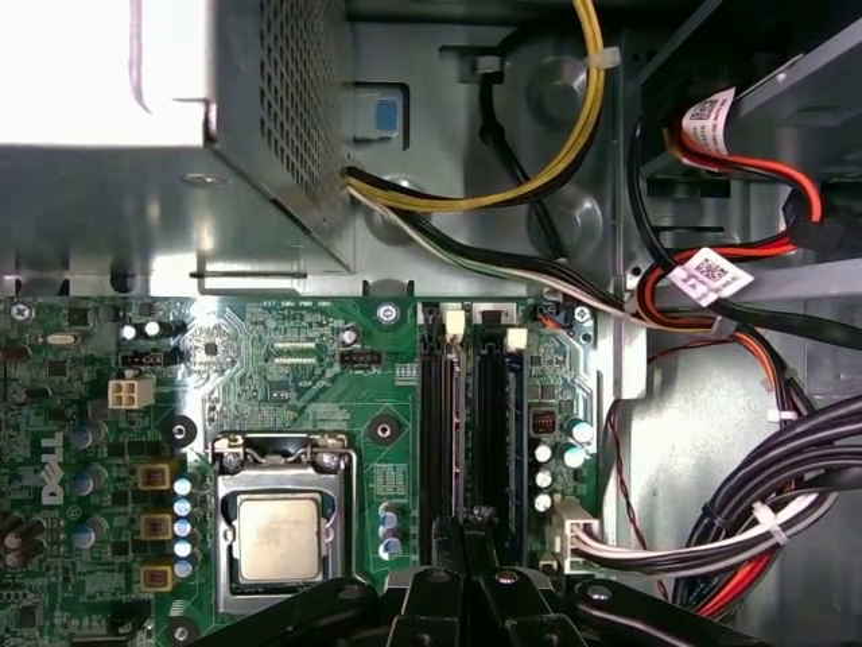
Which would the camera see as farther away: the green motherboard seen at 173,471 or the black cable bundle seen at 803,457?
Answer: the green motherboard
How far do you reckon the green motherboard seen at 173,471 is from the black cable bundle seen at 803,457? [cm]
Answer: 20.2cm
